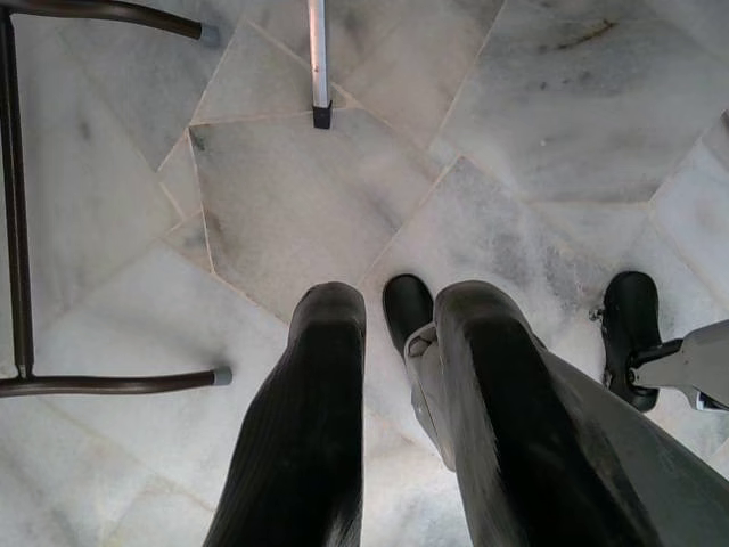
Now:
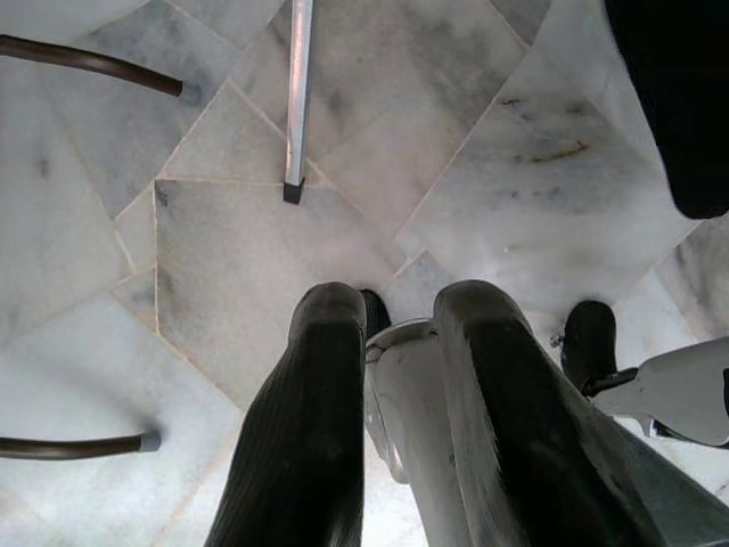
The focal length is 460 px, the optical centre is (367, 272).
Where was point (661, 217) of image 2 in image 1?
[702, 85]
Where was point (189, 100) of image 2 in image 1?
[210, 42]
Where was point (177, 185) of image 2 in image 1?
[210, 128]
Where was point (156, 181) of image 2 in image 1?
[190, 128]
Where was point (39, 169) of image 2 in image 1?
[81, 133]
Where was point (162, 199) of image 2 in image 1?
[198, 145]
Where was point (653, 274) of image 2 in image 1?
[701, 145]
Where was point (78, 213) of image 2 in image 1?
[123, 170]
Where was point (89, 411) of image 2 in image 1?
[162, 356]
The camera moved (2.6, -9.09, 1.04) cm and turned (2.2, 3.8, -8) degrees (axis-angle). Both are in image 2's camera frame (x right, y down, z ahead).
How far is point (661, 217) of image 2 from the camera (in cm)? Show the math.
In image 1: (702, 85)
Lens distortion: small
Without the rotation = (702, 85) rotated by (-2.2, -3.8, 8) degrees = (674, 156)
Shift in y = 156 - 217 = -61 px
Pixels from centre = 156 - 272 = -116 px
Depth = (focal length · move down - pixels from centre · move ahead) / shift = (460 · (-9.09) - (-116) · 1.04) / (-61) = (-4181.4 - (-120.64)) / (-61) = -4060.76 / (-61) = 66.6 cm
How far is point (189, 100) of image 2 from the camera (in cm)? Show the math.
In image 1: (210, 42)
Lens distortion: small
Without the rotation = (210, 42) rotated by (-2.2, -3.8, 8) degrees = (211, 37)
Shift in y = 37 - 100 = -63 px
Pixels from centre = 37 - 272 = -235 px
Depth = (focal length · move down - pixels from centre · move ahead) / shift = (460 · (-9.09) - (-235) · 1.04) / (-63) = (-4181.4 - (-244.4)) / (-63) = -3937 / (-63) = 62.5 cm
